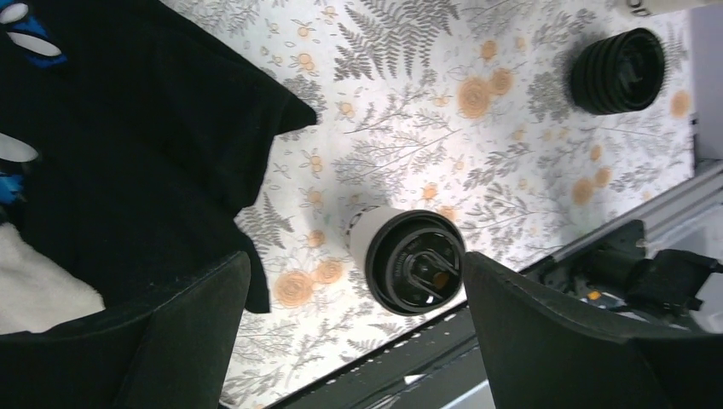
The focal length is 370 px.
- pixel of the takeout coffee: (x=415, y=260)
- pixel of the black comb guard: black comb guard not visible
